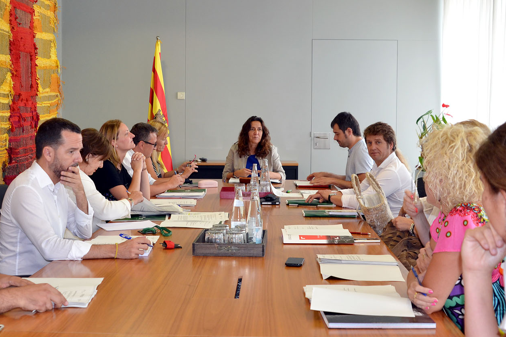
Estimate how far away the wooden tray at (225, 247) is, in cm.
230.7
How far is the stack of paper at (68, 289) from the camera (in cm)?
183.6
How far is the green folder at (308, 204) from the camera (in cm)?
367.2
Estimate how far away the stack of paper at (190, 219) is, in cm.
301.6
